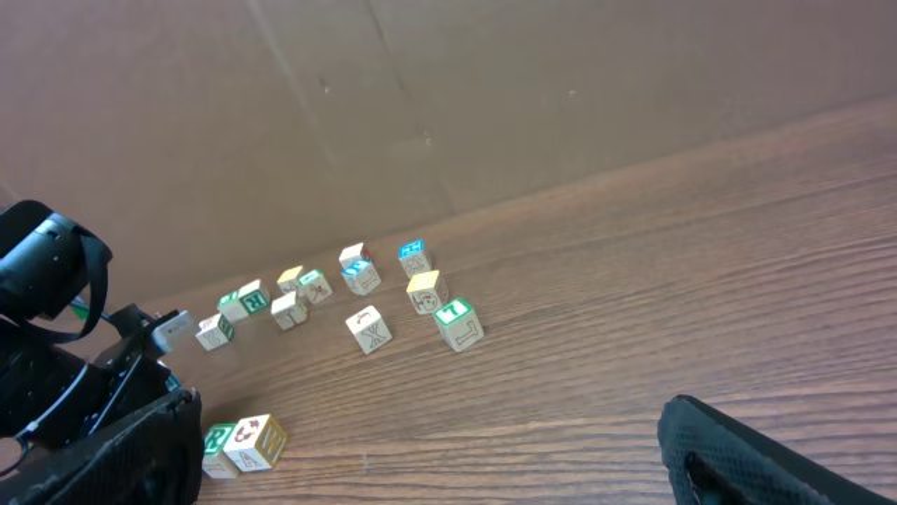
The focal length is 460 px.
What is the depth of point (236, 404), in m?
0.450
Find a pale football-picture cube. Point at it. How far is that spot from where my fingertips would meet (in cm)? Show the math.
Where the fingertips would meet: at (443, 417), depth ≈ 9.5 cm
Pale football-picture cube: at (366, 323), depth ≈ 43.1 cm
Ahead = object depth - fingertip depth = 43.1 - 9.5 = 33.6 cm
Right of the fingertips ≈ -7.4 cm
Down from the fingertips ≈ 3.4 cm
Total distance = √(ahead² + right² + down²) = √(33.6² + (-7.4)² + 3.4²) = 34.6 cm
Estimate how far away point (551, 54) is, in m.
0.521
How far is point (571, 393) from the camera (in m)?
0.312
